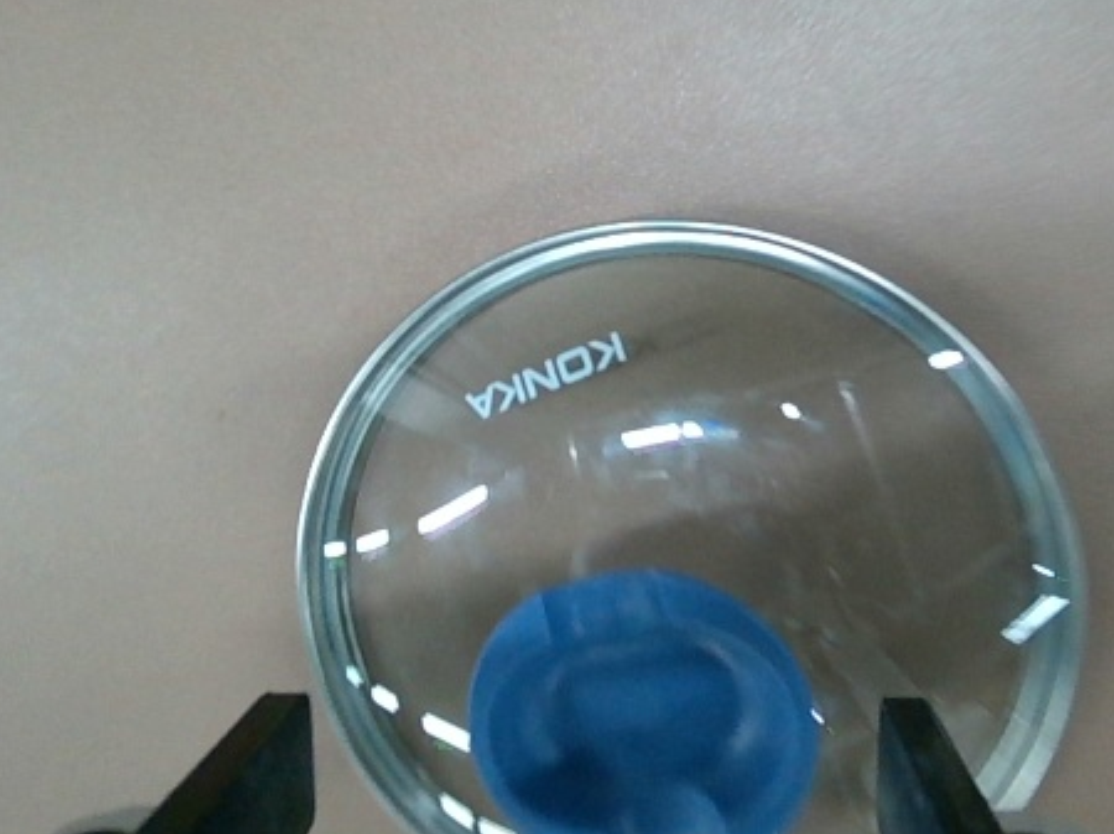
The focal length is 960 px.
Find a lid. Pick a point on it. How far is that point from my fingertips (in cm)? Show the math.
Where the fingertips would meet: at (600, 714), depth ≈ 16.4 cm
Lid: at (672, 496), depth ≈ 20.8 cm
Ahead = object depth - fingertip depth = 20.8 - 16.4 = 4.4 cm
Right of the fingertips ≈ 1.3 cm
Down from the fingertips ≈ -3.1 cm
Straight-line distance = √(ahead² + right² + down²) = √(4.4² + 1.3² + (-3.1)²) = 5.5 cm
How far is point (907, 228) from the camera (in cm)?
19.3
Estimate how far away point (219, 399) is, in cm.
22.0
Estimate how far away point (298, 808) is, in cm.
14.4
